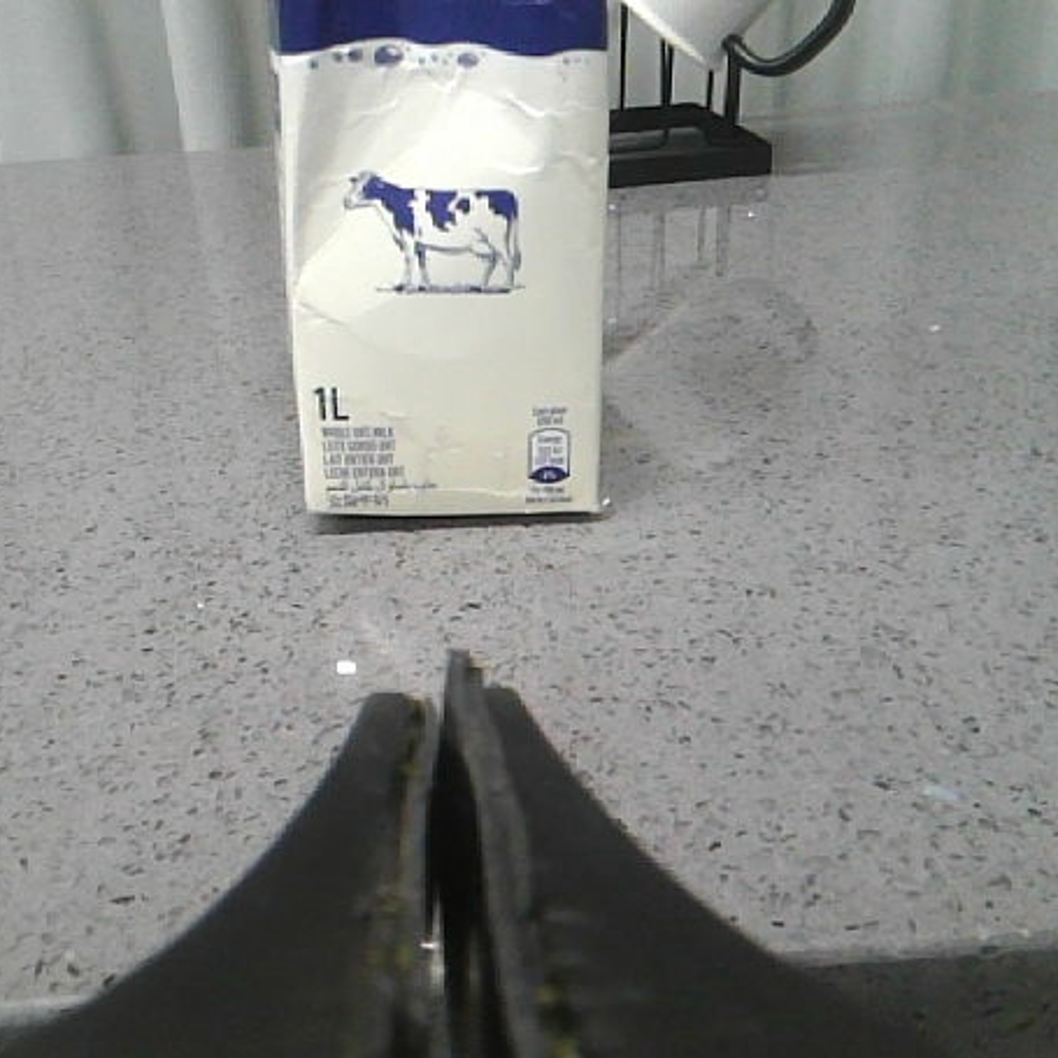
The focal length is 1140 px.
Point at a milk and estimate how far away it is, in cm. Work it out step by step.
Pixel: (445, 126)
Edge pixels: (287, 258), (601, 258)
Apparent size = 601 - 287 = 314 px
Real size: about 7.1 cm
Depth = focal length * real size / apparent size = 1140 * 7.1 / 314 = 25.8 cm
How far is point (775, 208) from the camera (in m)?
0.533
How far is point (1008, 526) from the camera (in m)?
0.274
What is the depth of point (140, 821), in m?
0.206
